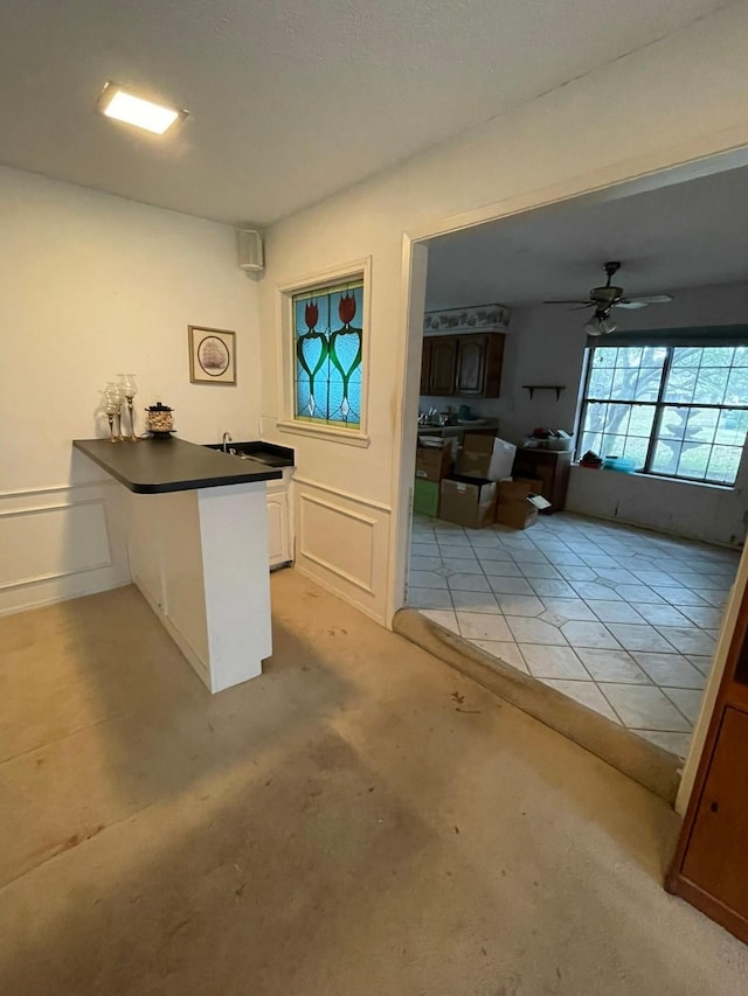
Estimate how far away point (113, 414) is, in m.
2.668
